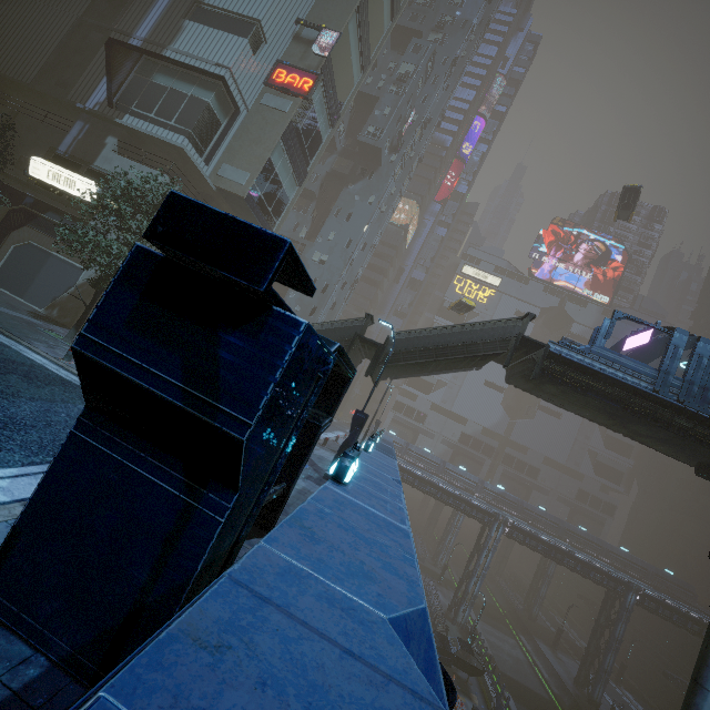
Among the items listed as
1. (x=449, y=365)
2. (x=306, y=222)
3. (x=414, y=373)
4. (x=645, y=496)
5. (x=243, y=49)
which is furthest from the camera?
(x=645, y=496)

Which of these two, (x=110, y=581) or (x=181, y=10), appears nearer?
(x=110, y=581)

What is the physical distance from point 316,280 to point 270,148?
695 inches

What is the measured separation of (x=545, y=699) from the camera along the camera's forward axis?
109 feet

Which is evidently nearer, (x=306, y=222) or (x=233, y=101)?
(x=233, y=101)

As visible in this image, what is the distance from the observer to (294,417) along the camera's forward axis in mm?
3697

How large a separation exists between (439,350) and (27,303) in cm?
2266

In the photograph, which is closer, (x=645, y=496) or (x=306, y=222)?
(x=306, y=222)

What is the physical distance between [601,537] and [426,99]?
276 feet

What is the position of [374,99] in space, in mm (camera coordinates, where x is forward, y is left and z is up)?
(41406, -2264, 29825)

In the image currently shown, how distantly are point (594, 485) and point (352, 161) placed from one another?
77.2 m

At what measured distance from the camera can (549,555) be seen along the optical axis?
120 ft

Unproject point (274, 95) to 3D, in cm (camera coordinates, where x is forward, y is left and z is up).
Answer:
(2448, 555, 1787)

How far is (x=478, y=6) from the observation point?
4559cm

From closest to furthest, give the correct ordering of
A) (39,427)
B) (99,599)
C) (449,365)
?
(99,599) → (39,427) → (449,365)

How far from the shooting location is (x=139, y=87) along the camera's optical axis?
74.6 ft

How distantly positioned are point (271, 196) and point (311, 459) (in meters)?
20.1

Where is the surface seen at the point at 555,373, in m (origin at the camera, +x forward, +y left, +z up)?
(15.71, -8.86, -0.81)

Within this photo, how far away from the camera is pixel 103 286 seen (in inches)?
587

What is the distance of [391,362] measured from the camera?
16.6 m

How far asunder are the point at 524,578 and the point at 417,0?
96250 mm

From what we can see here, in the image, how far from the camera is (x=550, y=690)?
113 ft

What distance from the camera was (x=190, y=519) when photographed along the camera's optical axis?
10.1 ft
